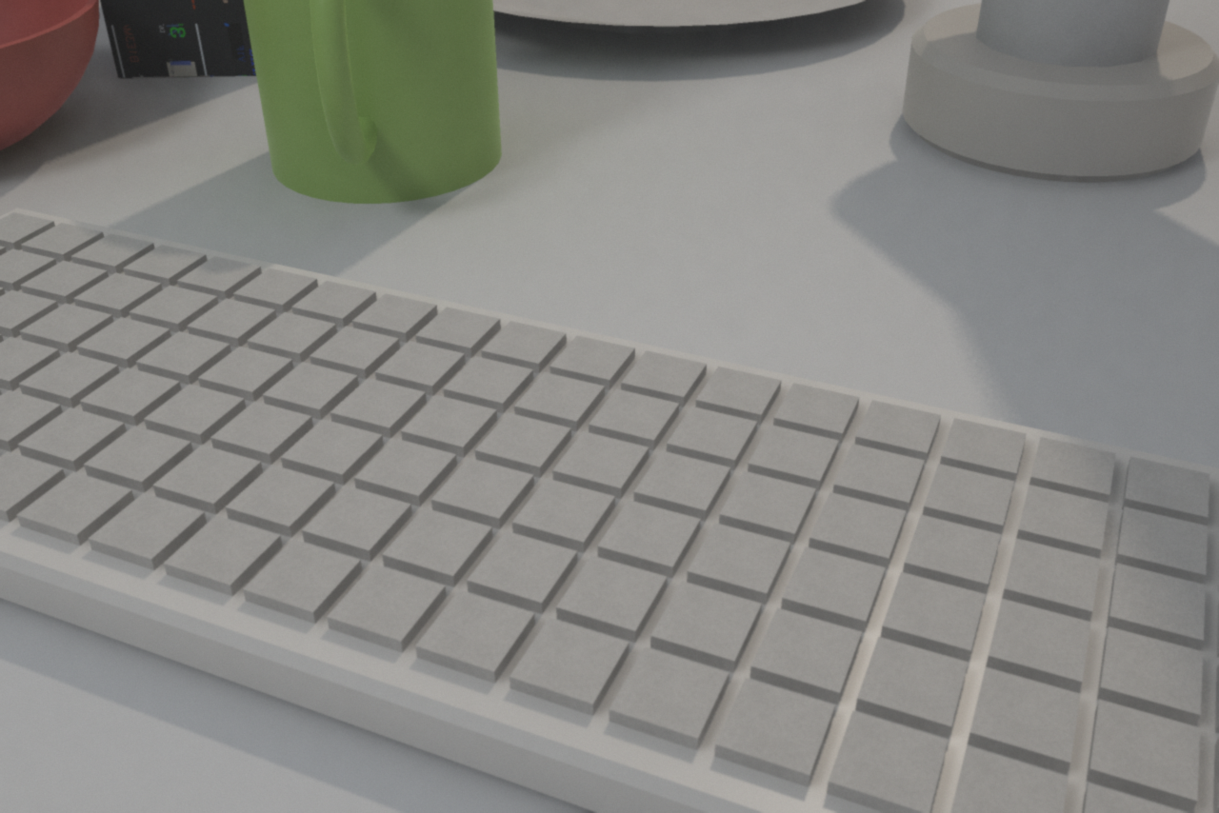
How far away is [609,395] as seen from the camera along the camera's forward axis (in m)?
0.291

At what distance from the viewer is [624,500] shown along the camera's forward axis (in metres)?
0.258

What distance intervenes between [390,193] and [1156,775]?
30.4 cm

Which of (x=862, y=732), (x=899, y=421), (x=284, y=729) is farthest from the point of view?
(x=899, y=421)

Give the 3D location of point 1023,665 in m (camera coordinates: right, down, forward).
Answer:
(0.073, 0.046, 0.214)

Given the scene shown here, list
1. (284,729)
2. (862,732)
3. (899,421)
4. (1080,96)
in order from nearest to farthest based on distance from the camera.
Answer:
(862,732)
(284,729)
(899,421)
(1080,96)

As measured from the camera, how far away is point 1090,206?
1.353ft

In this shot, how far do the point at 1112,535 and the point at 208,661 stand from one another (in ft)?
0.595

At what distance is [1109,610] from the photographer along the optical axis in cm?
22.6

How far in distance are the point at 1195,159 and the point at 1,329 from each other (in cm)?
40.2

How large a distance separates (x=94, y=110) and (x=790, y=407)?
0.350 meters

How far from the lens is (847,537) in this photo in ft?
0.796

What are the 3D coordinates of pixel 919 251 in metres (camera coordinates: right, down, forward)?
(0.098, -0.049, 0.385)

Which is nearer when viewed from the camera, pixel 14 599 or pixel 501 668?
pixel 501 668

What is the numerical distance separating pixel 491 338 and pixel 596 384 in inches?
1.42

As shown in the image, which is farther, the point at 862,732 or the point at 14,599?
the point at 14,599

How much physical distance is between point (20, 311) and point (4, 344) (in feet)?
0.055

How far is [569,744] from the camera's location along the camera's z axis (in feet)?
0.667

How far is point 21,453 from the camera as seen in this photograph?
27.2 cm

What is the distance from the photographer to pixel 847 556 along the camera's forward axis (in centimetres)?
24.1

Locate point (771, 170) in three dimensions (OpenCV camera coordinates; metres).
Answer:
(0.059, -0.085, 0.439)

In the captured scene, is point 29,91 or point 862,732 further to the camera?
point 29,91

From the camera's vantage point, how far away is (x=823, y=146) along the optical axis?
458 mm
